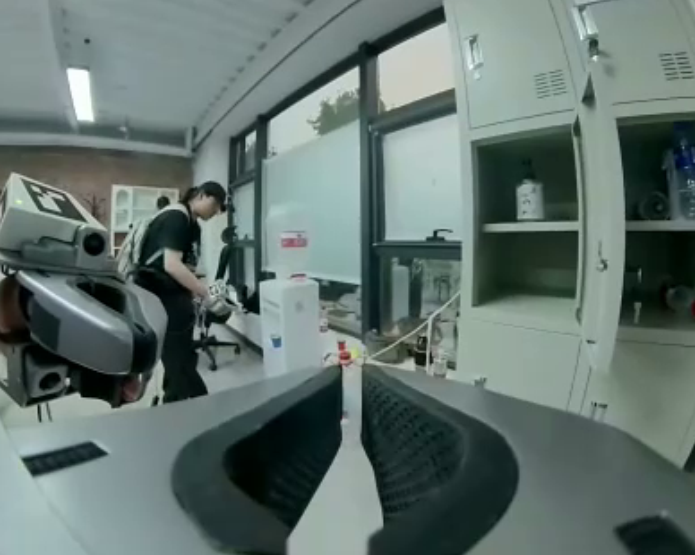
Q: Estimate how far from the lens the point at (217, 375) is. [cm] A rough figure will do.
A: 216
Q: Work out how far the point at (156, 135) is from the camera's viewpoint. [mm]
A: 3158
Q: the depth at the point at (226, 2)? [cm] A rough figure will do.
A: 128
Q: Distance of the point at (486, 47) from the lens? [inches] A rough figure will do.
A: 19
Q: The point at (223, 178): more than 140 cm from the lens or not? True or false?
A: True.
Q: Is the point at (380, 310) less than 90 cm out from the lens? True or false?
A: False.
